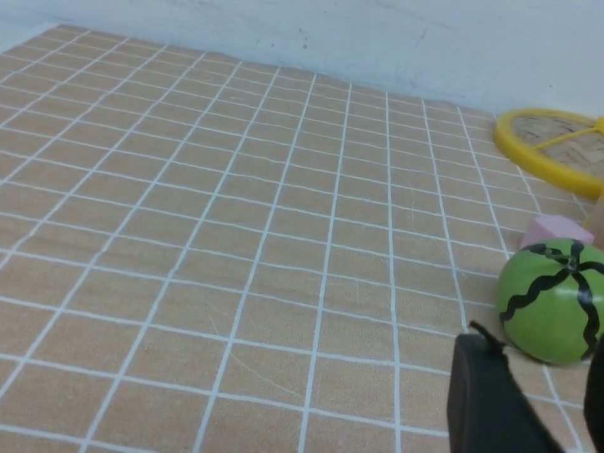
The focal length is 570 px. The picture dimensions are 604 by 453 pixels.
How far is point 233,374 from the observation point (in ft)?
0.986

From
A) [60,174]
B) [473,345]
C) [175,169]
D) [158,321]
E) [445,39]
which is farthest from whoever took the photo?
[445,39]

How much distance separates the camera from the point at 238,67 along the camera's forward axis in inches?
29.08

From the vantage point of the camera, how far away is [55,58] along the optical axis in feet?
2.128

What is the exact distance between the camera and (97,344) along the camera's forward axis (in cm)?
30.2

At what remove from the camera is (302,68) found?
0.758 m

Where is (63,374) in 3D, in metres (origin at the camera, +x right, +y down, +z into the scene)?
(-0.116, 0.072, 0.282)

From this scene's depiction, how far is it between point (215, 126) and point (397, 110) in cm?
25.5

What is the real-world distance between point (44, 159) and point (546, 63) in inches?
23.58

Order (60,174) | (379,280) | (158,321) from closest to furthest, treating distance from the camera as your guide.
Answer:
1. (158,321)
2. (379,280)
3. (60,174)

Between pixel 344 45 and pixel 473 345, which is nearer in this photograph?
pixel 473 345

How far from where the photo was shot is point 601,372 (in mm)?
105

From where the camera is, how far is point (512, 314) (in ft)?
1.106

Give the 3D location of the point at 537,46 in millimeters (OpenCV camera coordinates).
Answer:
(296, -227, 711)

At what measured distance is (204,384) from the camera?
29.2cm

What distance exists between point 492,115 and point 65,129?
1.737 feet

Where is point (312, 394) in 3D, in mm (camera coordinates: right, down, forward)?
(5, 88, 298)

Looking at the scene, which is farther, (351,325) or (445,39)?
(445,39)

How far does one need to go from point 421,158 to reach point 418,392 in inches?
12.97

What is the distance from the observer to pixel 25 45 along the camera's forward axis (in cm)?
66.7

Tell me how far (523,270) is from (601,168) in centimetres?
34.0

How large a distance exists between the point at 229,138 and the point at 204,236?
0.561ft

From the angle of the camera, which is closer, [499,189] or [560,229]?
[560,229]
